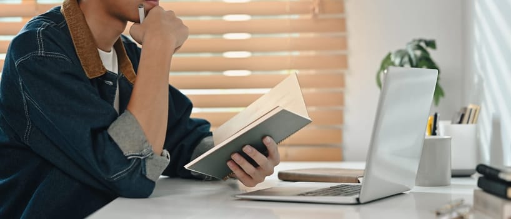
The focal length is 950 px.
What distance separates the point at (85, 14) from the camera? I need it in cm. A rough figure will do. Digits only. 174
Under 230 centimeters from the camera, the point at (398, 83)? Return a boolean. true
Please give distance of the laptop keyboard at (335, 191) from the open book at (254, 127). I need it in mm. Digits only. 163
